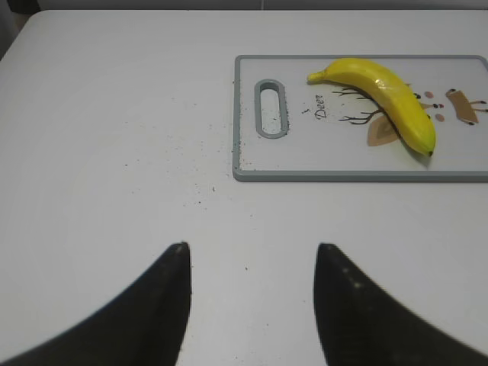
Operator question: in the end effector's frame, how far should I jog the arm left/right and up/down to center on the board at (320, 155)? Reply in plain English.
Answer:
To line the gripper up with the board at (320, 155) in its own frame, it should move 3.2 inches to the right and 2.4 inches down.
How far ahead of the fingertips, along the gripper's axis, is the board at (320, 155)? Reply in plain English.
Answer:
12.1 inches.
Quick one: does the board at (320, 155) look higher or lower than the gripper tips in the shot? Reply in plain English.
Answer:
In the shot, the board at (320, 155) appears higher than the gripper tips.
